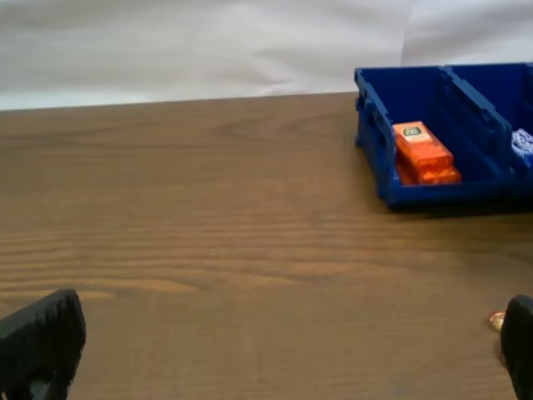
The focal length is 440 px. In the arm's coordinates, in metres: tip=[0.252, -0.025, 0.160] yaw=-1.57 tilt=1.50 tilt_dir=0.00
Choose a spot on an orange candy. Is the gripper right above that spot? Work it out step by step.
Orange candy: pixel (425, 153)
Where the gripper would land: below the picture
Offset right in the picture ≈ 0.108 m
Offset up in the picture ≈ 0.288 m
Picture right, in the arm's axes = (cos(yaw), sin(yaw)) = (cos(-1.57), sin(-1.57)) = (0.001, -1.000)
Picture up, in the arm's axes = (-sin(yaw), cos(yaw)) = (1.000, 0.001)
Move = offset right · picture right + offset up · picture up = 0.108 · (0.001, -1.000) + 0.288 · (1.000, 0.001) = (0.288, -0.108) m
New position = tip + move = (0.252, -0.025) + (0.288, -0.108) = (0.540, -0.133) m
Distance to move = √(0.288² + (-0.108)²) = 0.308 m
Lined up (within 0.02 m)? 0.308 ≥ 0.02, so no
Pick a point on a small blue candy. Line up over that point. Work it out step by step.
Small blue candy: pixel (530, 146)
Where the gripper would land: below the picture
Offset right in the picture ≈ 0.225 m
Offset up in the picture ≈ 0.333 m
Picture right, in the arm's axes = (cos(yaw), sin(yaw)) = (cos(-1.57), sin(-1.57)) = (0.001, -1.000)
Picture up, in the arm's axes = (-sin(yaw), cos(yaw)) = (1.000, 0.001)
Move = offset right · picture right + offset up · picture up = 0.225 · (0.001, -1.000) + 0.333 · (1.000, 0.001) = (0.333, -0.225) m
New position = tip + move = (0.252, -0.025) + (0.333, -0.225) = (0.585, -0.250) m
Distance to move = √(0.333² + (-0.225)²) = 0.402 m
Lined up before moving (within 0.02 m)? 0.402 ≥ 0.02, so no
